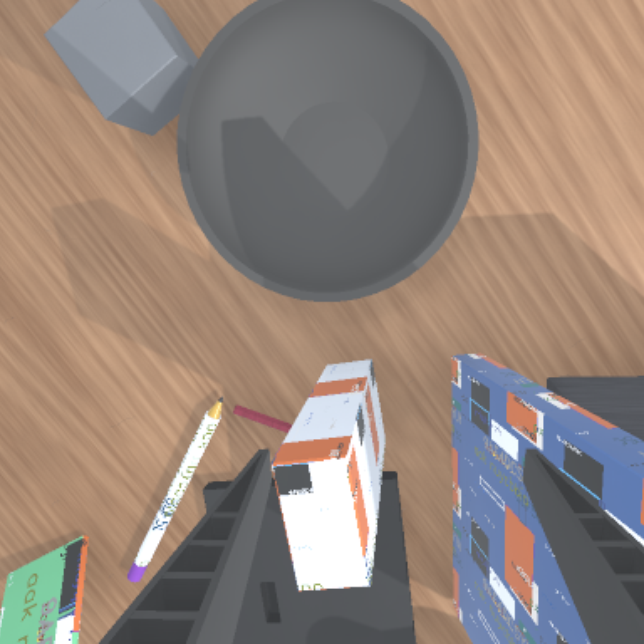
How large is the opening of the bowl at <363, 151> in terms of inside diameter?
5.2 inches
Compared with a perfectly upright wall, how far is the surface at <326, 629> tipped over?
90 degrees
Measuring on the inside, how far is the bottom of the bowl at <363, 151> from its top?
1.3 inches
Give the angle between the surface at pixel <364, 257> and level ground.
37 degrees
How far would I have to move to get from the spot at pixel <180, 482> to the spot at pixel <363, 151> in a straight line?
8.8 inches
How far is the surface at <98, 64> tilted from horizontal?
0 degrees
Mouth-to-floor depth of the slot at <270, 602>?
0.3 inches
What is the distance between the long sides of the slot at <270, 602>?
0.4 inches
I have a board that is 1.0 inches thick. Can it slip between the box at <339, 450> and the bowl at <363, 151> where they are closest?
yep
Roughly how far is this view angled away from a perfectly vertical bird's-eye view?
15 degrees
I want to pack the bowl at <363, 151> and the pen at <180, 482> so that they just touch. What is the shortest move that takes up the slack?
3.3 inches
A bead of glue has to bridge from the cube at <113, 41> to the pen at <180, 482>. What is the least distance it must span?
6.0 inches
